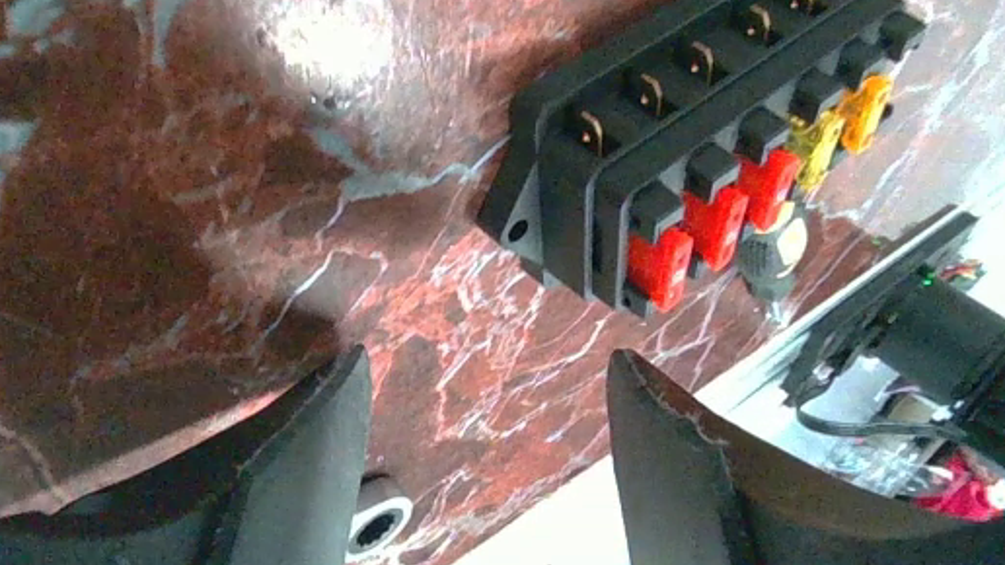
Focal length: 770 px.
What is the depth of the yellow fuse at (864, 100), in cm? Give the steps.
True size: about 1.7 cm
Endpoints: (845, 146), (876, 75)
Size in pixels = sqrt((876 - 845)^2 + (146 - 75)^2) = 77 px
Distance = focal length * true size / size in pixels = 770 * 1.7 / 77 = 17.0 cm
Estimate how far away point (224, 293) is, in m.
0.121
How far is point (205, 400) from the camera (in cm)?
13.2
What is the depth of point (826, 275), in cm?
36.4
